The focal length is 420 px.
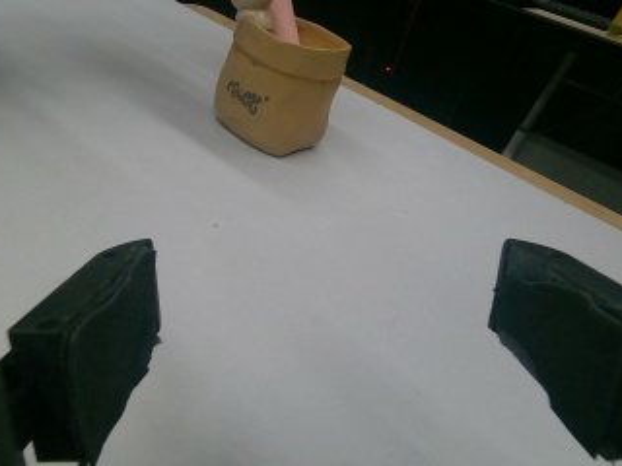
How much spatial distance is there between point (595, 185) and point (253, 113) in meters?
1.60

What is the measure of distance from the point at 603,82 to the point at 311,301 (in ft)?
5.30

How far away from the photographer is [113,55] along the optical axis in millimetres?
363

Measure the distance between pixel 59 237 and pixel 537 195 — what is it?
1.184 feet

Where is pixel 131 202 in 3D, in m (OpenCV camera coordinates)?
(-0.095, -0.016, 0.217)

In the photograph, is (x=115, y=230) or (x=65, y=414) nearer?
(x=65, y=414)

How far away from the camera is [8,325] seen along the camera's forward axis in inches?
5.76

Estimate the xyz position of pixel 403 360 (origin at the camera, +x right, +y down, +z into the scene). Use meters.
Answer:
(0.040, 0.056, 0.186)

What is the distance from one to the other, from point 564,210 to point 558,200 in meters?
0.01

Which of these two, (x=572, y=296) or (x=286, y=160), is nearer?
(x=572, y=296)

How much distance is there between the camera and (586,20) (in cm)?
117.8

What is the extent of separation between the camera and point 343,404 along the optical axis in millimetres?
161

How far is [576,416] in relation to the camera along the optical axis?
0.247 feet

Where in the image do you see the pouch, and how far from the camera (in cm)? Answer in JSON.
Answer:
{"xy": [278, 96], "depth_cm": 27.1}

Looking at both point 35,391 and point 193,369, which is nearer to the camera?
point 35,391

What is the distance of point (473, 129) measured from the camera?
166.1cm

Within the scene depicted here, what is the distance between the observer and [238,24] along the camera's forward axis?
0.27 metres

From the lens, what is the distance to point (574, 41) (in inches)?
36.73

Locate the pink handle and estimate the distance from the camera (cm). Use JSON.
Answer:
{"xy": [284, 20], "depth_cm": 27.9}
